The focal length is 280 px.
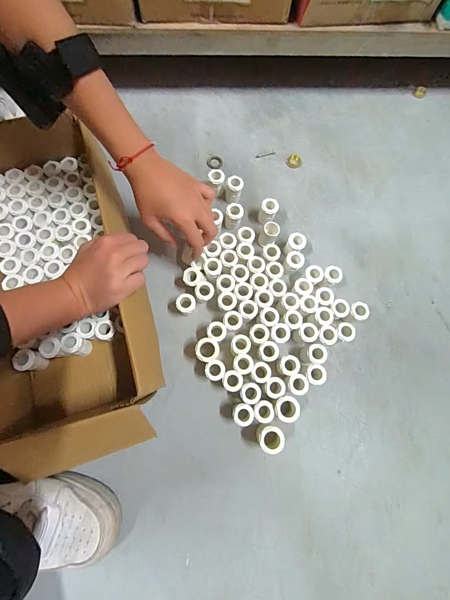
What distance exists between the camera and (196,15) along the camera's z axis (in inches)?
15.98

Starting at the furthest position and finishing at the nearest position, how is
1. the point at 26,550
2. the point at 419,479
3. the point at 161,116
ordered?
the point at 161,116
the point at 419,479
the point at 26,550

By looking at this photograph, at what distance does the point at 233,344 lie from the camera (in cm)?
37.2

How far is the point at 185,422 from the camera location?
0.38 metres

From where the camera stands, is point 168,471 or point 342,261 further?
point 342,261

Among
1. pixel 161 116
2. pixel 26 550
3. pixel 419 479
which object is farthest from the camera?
pixel 161 116

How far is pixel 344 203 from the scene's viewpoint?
0.47 meters

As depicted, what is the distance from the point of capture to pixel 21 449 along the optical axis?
0.903 ft

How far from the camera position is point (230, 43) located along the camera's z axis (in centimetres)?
44.3

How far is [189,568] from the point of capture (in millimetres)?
333

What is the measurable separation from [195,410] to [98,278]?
216 millimetres

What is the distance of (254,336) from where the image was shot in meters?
0.37

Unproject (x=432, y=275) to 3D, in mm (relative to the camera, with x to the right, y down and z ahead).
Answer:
(330, -38, 447)

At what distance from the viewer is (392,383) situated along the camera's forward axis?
0.40 m

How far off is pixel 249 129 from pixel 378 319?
395mm

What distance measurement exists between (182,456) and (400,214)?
0.50 meters

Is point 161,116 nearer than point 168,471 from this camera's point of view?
No

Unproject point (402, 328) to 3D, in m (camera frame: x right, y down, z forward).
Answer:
(0.263, 0.042, 0.418)

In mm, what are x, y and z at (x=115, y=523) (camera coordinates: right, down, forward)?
(-125, 254, 320)

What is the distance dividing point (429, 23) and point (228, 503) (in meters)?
0.74

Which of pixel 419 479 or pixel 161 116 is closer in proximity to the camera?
pixel 419 479

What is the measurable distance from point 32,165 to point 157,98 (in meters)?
0.25

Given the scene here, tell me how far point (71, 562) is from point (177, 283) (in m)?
0.34
